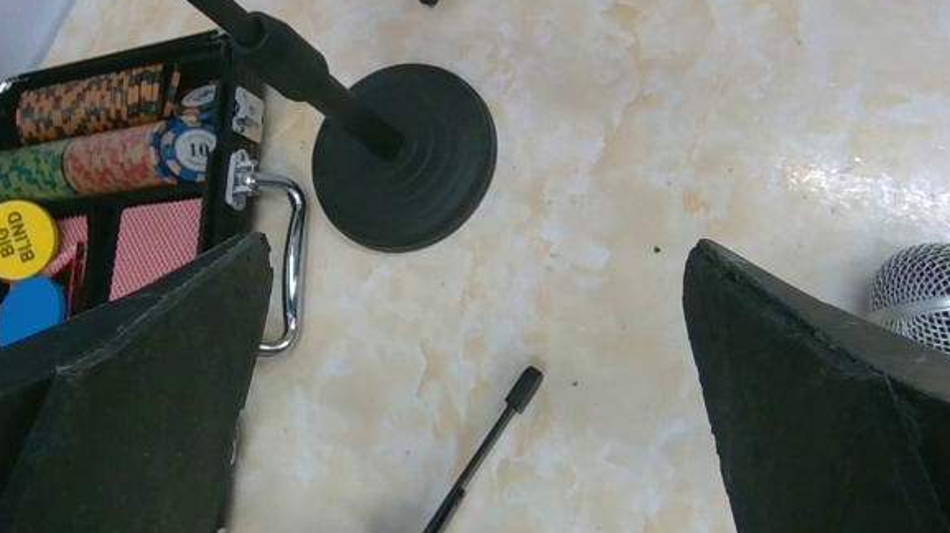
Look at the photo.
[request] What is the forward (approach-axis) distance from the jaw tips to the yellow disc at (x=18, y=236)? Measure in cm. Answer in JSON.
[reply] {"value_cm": 17.3}
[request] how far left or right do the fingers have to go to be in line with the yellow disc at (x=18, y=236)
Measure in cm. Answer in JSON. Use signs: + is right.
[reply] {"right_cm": -28.6}
